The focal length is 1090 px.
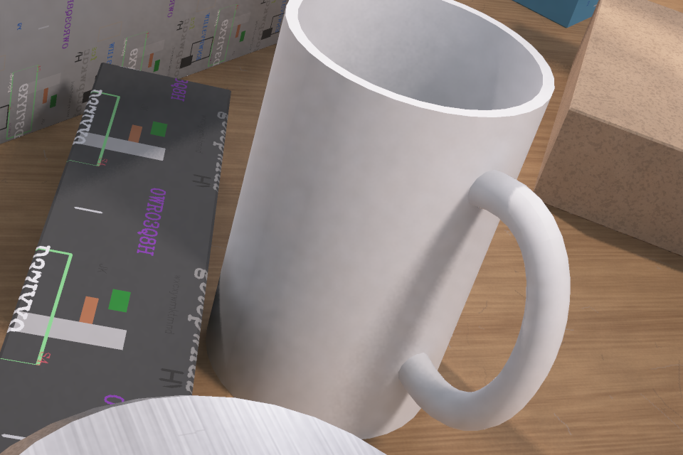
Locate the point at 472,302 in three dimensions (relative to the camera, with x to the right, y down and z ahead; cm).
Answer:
(4.5, 2.6, 37.4)

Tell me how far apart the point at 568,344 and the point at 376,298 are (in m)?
0.117

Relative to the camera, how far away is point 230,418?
147 mm

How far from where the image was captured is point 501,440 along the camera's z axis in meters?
0.322

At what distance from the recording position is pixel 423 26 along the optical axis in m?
0.304

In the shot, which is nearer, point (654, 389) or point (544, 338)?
point (544, 338)

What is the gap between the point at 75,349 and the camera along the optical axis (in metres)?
0.258

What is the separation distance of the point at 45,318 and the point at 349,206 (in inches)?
3.08

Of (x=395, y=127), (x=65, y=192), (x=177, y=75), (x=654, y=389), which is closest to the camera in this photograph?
(x=395, y=127)

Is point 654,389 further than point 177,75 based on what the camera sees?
No

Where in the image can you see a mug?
(386, 217)

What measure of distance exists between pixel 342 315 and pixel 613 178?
0.186 meters

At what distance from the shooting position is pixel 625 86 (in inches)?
17.62

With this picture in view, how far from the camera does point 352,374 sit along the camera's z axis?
11.42 inches

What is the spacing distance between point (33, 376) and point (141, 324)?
3.2cm

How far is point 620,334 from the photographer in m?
0.381

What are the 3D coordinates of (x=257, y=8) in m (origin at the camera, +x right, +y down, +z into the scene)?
(-0.036, -0.094, 0.467)

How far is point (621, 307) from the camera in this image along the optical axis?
0.395 meters
